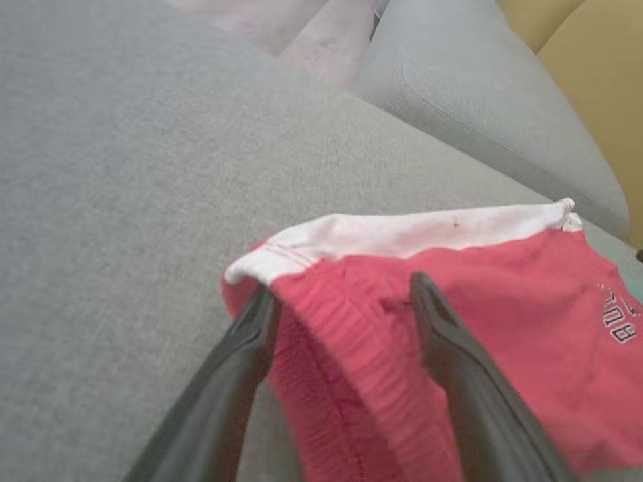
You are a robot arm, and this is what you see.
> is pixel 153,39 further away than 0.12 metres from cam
Yes.
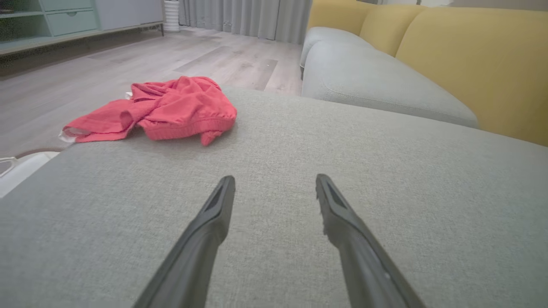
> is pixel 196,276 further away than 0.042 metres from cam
Yes.
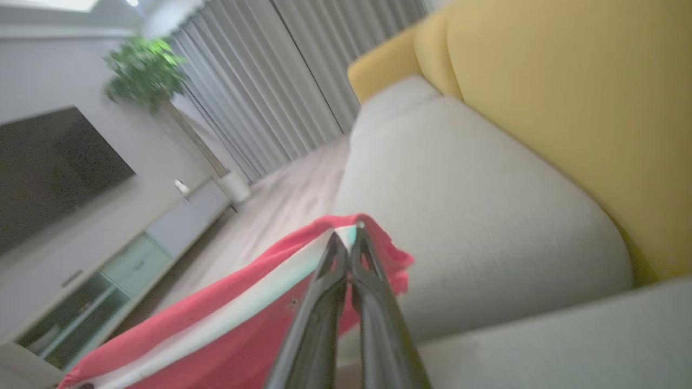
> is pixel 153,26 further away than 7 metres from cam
No.
